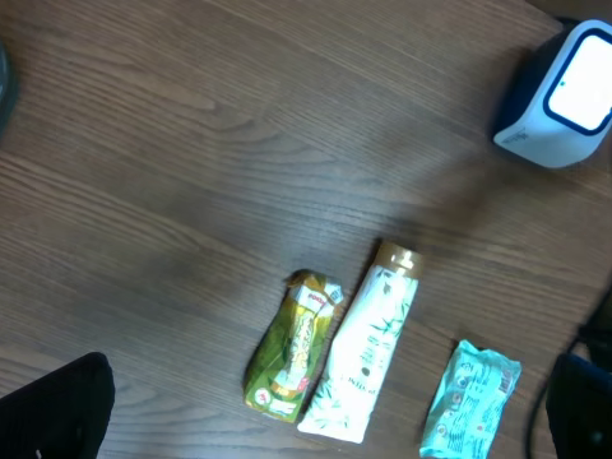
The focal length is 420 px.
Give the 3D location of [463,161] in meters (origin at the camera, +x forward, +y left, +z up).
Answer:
(0.449, -0.174, 0.075)

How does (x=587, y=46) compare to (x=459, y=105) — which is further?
(x=459, y=105)

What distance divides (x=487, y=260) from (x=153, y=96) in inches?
15.35

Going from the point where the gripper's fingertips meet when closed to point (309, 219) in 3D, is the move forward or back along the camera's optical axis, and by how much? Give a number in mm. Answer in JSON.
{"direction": "forward", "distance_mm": 331}

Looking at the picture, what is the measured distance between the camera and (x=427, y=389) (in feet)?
1.477

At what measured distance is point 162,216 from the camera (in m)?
0.406

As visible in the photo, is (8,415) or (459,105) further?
(459,105)

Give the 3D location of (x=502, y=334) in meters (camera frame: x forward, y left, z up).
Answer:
(0.462, -0.225, -0.120)

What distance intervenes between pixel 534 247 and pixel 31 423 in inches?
19.75

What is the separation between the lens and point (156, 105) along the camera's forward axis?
40.2 cm

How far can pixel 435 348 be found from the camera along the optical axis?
0.450m

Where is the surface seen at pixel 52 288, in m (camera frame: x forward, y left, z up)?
(0.394, 0.236, -0.055)

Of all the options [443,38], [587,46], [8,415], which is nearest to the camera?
[8,415]

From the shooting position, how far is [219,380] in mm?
418

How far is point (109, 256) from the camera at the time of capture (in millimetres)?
400

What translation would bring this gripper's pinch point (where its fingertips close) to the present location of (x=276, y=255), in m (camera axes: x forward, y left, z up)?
(0.327, 0.033, 0.008)

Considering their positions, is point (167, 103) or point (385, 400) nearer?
point (167, 103)

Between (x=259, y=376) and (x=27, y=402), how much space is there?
0.333 m

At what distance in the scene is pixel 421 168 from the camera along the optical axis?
17.39 inches

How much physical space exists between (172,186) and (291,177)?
0.380 ft

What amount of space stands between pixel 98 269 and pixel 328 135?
0.259 metres

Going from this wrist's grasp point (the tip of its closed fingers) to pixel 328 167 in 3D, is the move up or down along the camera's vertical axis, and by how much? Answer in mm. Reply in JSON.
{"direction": "up", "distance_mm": 98}

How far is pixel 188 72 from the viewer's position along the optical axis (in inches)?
15.95

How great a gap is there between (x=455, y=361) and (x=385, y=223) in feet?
0.557

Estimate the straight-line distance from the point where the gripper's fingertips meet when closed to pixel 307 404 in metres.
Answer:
0.356

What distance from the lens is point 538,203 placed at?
1.521 ft

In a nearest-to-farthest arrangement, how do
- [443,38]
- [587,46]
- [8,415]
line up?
[8,415] → [587,46] → [443,38]
